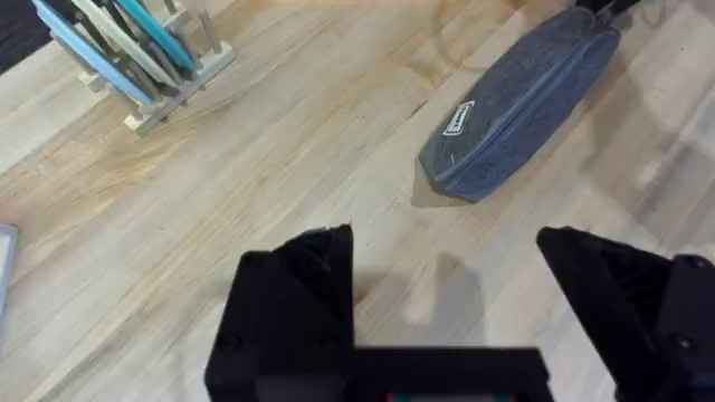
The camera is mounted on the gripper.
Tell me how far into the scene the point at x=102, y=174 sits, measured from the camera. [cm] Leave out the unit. 38.0
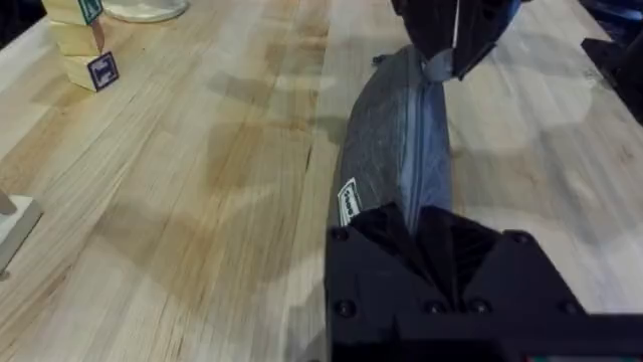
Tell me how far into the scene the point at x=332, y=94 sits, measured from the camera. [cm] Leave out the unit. 38.7
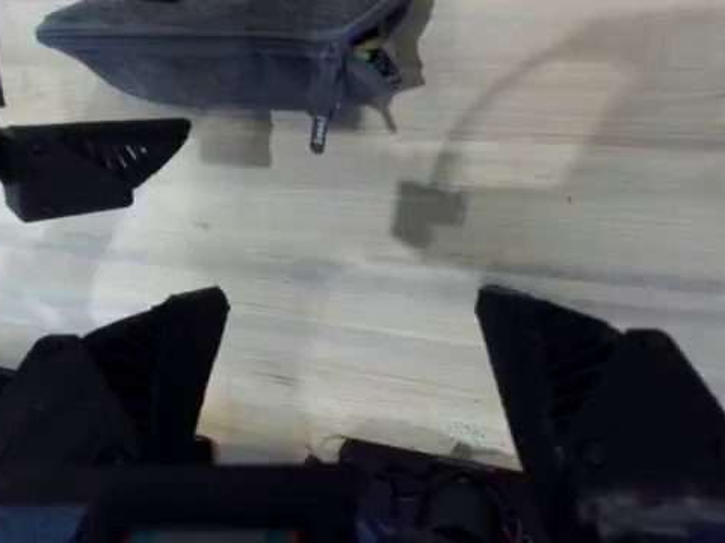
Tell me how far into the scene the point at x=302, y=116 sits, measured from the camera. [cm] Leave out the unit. 38.7
